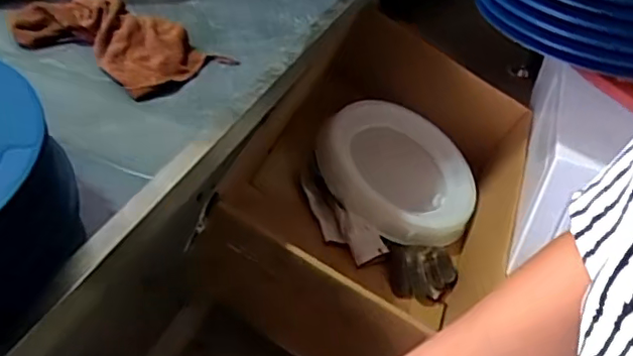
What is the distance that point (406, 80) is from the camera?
1.206 m

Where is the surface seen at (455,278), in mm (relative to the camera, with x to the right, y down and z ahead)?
(244, 177, 1056)

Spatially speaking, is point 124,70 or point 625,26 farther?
point 124,70

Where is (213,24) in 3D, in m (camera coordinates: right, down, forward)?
(-0.148, -0.220, 0.864)

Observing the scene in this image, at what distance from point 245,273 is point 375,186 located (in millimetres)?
384

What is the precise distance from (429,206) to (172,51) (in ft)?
1.978

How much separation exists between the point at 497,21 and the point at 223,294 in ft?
1.733

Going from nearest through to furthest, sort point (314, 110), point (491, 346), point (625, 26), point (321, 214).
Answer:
point (491, 346), point (625, 26), point (321, 214), point (314, 110)

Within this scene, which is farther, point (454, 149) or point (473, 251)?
point (454, 149)

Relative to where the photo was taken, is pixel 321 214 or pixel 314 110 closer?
pixel 321 214

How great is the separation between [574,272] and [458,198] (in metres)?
0.851

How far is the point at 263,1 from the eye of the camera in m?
0.906

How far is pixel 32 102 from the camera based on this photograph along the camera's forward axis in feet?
1.610

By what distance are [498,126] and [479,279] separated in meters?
0.332

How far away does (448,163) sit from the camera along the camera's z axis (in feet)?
4.059

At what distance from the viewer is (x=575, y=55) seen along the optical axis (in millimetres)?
663

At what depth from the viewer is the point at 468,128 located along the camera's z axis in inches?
49.56

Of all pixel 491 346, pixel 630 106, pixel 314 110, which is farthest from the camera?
pixel 314 110

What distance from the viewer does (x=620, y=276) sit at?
0.833 ft

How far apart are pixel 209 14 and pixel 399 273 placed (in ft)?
1.723

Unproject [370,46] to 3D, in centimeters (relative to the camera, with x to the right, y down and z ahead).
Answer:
(10.3, -24.9, 113.1)

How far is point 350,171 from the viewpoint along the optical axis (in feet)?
3.686

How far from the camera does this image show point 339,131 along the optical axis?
45.90 inches
